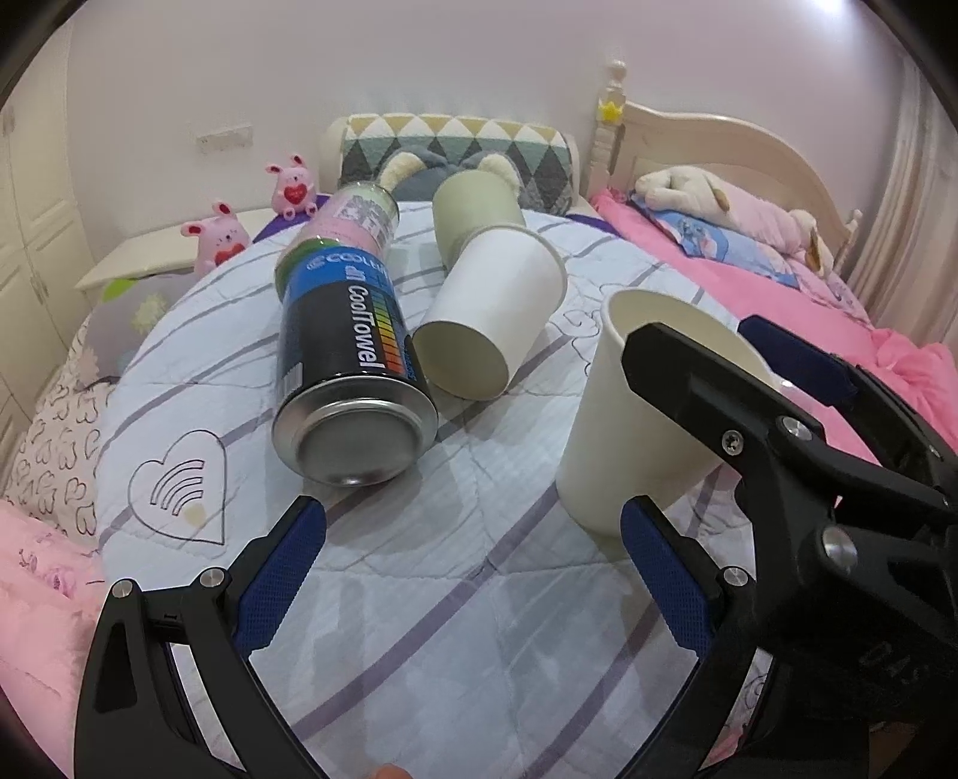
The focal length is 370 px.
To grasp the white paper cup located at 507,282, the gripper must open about 0.05 m.
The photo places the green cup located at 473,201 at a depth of 0.26 m.
